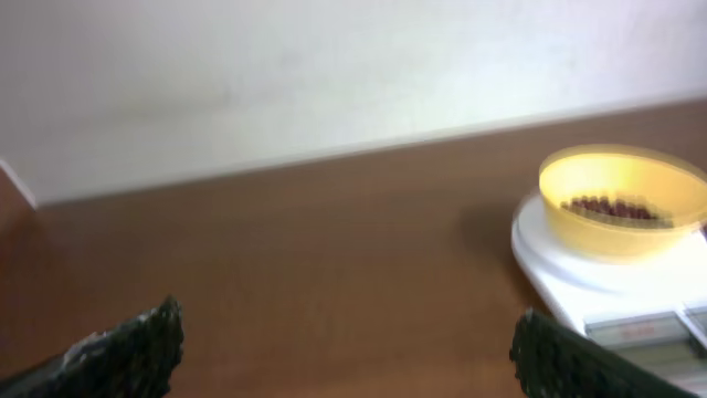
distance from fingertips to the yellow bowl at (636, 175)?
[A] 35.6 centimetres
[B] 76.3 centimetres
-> [A]
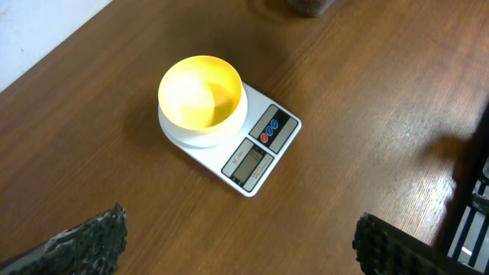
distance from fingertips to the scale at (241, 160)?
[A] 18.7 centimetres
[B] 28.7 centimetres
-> [B]
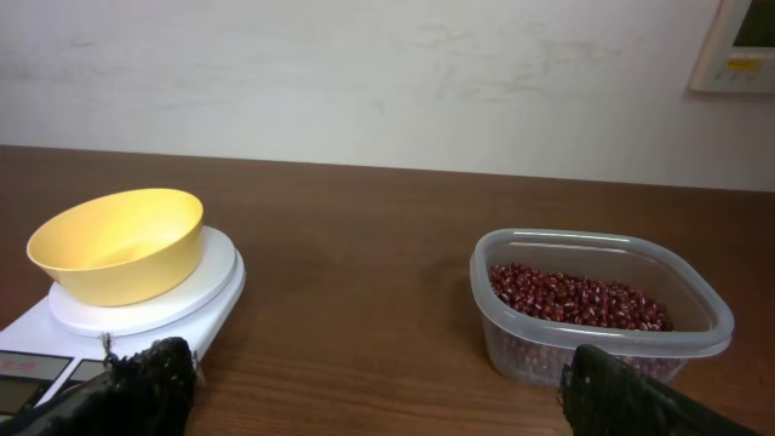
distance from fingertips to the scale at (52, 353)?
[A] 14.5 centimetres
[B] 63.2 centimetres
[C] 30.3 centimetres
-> [C]
